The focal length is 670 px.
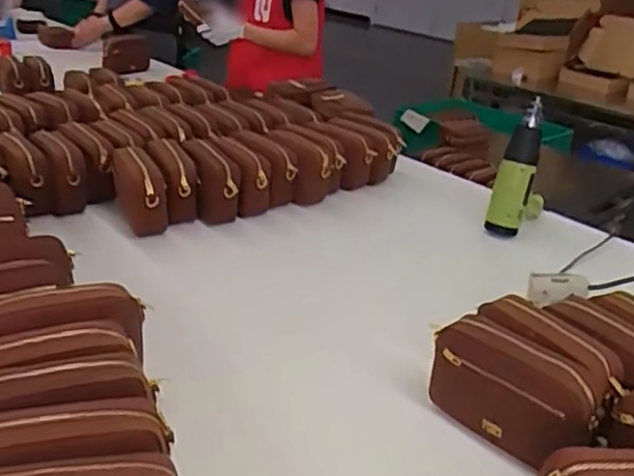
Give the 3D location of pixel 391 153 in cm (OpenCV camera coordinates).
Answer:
(17.1, -19.3, 154.0)

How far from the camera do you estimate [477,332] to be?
790 mm

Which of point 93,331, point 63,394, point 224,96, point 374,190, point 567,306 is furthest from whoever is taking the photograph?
point 224,96

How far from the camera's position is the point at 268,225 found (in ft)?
4.30

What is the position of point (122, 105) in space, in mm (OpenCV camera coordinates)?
(-437, -298, 1508)

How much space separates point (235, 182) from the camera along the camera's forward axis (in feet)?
3.97

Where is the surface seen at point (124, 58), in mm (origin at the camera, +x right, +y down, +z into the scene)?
(-630, -588, 2200)

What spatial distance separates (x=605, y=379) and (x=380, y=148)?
0.88 metres

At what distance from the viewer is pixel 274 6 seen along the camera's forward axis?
2.05 meters

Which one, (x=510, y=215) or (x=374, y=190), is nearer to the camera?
(x=510, y=215)

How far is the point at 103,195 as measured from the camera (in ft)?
4.19

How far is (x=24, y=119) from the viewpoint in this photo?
1.43m

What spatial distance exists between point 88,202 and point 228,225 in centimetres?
26.9

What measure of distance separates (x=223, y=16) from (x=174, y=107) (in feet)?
2.07

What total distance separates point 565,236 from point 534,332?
1.792 ft

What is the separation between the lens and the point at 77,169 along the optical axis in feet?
4.10

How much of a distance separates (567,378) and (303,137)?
0.86 meters

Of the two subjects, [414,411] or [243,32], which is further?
[243,32]

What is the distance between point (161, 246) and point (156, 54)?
1253 millimetres

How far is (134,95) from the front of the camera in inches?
62.82

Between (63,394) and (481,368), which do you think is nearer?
(63,394)

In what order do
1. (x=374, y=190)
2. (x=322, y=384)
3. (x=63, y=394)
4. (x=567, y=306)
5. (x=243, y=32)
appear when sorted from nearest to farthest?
(x=63, y=394) < (x=567, y=306) < (x=322, y=384) < (x=374, y=190) < (x=243, y=32)

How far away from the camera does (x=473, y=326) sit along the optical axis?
2.640 ft
